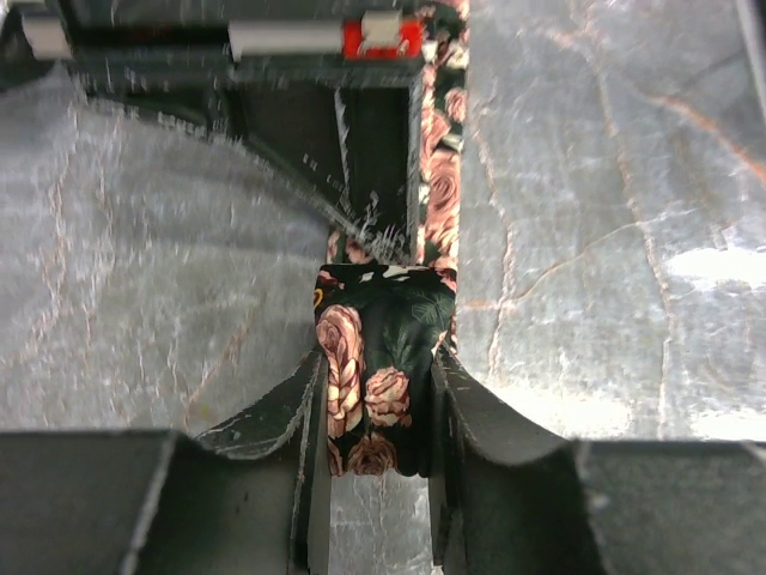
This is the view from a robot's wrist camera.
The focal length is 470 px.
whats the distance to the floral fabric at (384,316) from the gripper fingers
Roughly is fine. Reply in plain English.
The distance from the fingertips to the floral fabric at (384,316) is 30mm.

